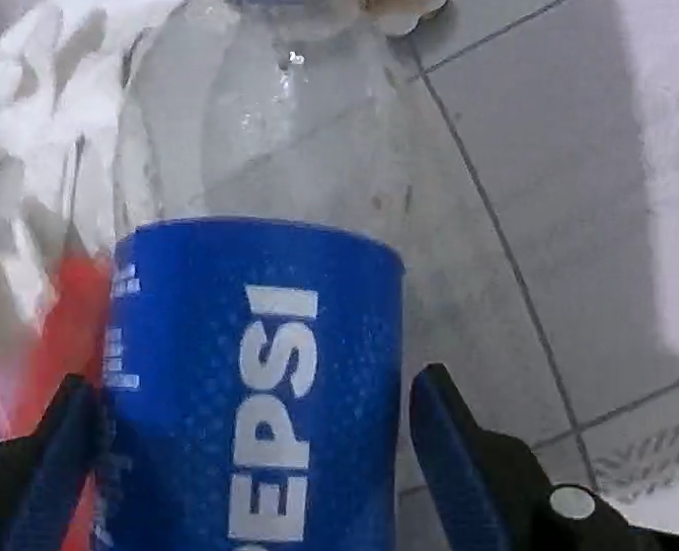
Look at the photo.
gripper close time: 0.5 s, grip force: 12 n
At what distance from the camera does the spot at pixel (62, 132) appear? 23.1 centimetres from the camera.
Can you tell if the spot at pixel (398, 535) is closer to the camera than the bottle at (255, 372)? True or false? False.
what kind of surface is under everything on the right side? a grey tiled floor
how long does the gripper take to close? the gripper takes 0.5 s to close.
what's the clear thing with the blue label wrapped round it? a pepsi bottle
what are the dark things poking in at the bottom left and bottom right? the gripper's fingers
